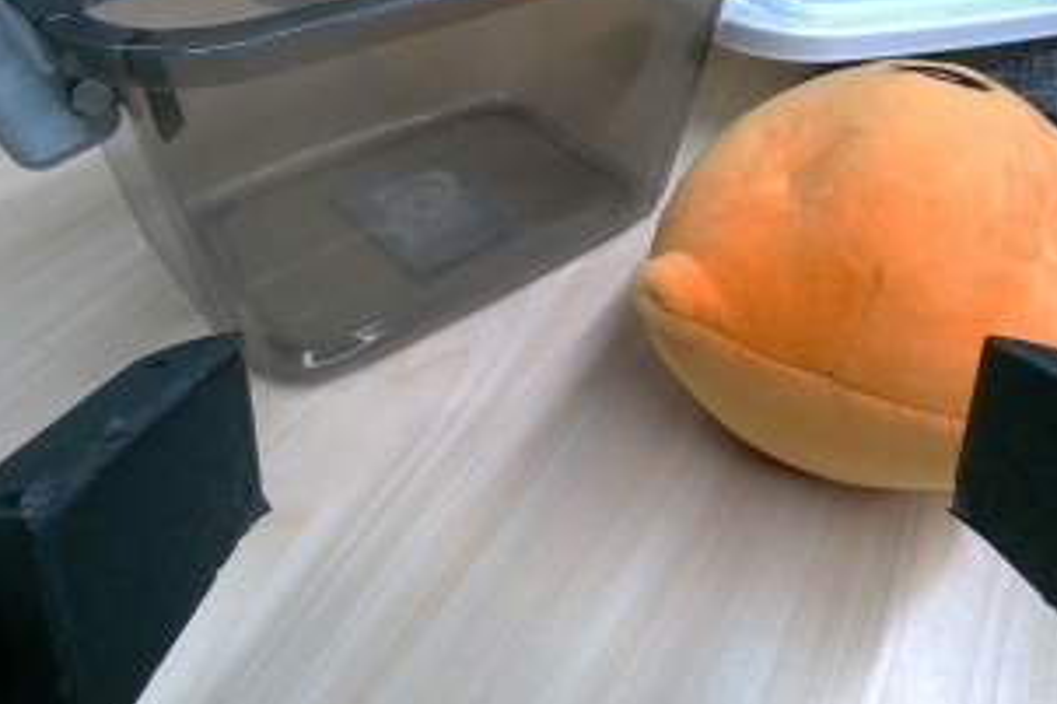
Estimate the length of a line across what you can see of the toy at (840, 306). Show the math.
Real span ≈ 12.2 cm
Edges: (717, 416), (1047, 124)
Span in the image = √((1047 − 717)² + (416 − 124)²) = 441 px
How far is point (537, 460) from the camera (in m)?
0.241
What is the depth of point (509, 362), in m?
0.270
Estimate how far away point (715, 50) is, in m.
0.453
